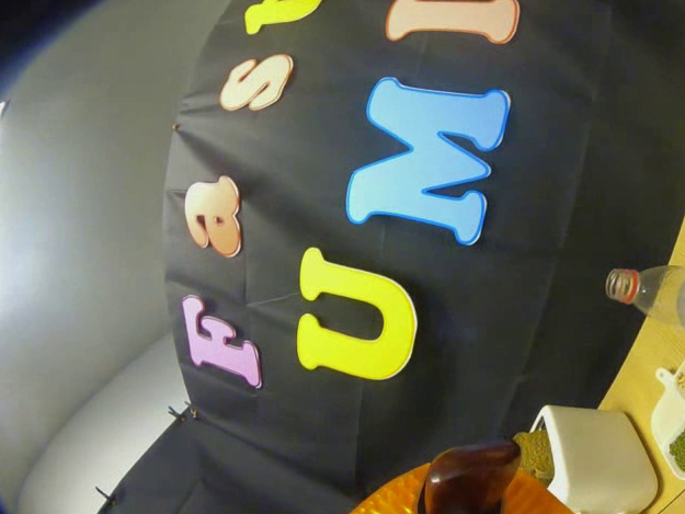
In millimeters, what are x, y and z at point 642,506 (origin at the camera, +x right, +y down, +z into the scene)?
(389, 396, 230)

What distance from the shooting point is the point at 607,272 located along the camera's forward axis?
1.669ft

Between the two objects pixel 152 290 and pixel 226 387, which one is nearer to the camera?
pixel 226 387

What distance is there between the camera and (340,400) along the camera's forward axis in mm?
841

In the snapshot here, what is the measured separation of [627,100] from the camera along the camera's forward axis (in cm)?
42.5

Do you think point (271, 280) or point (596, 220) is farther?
point (271, 280)

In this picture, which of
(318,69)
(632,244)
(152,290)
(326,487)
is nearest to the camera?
(632,244)

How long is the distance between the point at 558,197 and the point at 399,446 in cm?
78.0

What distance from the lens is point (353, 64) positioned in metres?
0.686

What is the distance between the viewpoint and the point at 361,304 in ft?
2.563

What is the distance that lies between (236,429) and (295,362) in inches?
16.89

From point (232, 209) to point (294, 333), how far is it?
1.320 feet

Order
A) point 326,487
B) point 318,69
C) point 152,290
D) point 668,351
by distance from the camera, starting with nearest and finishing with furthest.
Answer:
point 668,351 < point 318,69 < point 326,487 < point 152,290

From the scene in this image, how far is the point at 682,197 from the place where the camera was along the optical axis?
40.7 centimetres

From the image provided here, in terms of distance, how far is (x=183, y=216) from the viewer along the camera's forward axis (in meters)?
1.024

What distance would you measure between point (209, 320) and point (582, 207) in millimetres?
1007

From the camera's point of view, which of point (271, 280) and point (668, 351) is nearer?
point (668, 351)

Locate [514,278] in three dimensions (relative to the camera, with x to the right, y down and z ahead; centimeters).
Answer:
(32.0, 4.2, 60.3)

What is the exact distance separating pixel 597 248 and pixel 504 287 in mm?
201

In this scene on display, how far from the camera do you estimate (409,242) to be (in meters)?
0.698

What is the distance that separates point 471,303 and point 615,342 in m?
0.314

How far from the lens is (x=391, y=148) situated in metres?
0.680

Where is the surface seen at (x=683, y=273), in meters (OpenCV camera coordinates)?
(0.274, 0.002, 0.189)
